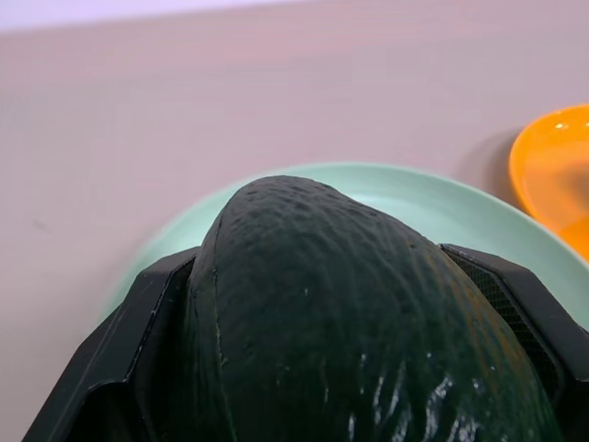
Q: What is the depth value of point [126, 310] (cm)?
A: 6.8 centimetres
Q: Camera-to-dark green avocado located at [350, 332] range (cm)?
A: 5.6 centimetres
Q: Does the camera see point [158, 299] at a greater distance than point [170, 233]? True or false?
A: false
